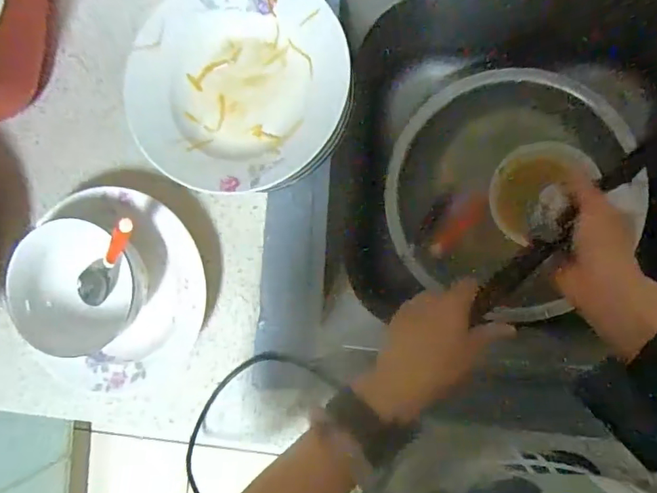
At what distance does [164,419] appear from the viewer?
0.518 m

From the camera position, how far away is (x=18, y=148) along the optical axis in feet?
1.791

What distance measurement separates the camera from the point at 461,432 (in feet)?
1.204

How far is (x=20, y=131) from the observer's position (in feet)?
1.770

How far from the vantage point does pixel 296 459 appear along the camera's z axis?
33.1 cm

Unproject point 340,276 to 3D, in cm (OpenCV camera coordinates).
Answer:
(1.3, 2.9, 49.2)

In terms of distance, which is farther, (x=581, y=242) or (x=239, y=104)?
(x=239, y=104)

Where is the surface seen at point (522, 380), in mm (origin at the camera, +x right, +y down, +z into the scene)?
(149, 103, 376)

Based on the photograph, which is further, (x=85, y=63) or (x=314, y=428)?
(x=85, y=63)

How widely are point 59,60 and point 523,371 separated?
0.557 m

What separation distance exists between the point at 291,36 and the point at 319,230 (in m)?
0.180

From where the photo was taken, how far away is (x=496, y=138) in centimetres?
57.5

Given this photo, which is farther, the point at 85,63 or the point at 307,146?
the point at 85,63

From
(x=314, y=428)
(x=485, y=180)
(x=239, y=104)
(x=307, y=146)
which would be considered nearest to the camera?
(x=314, y=428)

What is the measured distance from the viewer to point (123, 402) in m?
0.520

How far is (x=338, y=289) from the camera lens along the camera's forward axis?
0.488 m

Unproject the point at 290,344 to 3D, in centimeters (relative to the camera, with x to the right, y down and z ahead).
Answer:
(-3.7, 9.6, 49.1)

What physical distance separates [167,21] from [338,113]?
0.597 ft

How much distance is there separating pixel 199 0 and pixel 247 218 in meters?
0.203

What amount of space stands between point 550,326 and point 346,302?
0.616ft

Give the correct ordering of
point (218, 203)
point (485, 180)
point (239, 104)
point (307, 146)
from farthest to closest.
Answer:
point (485, 180) > point (218, 203) > point (239, 104) > point (307, 146)

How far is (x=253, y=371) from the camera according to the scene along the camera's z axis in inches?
19.72

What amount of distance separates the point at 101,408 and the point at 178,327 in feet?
0.397
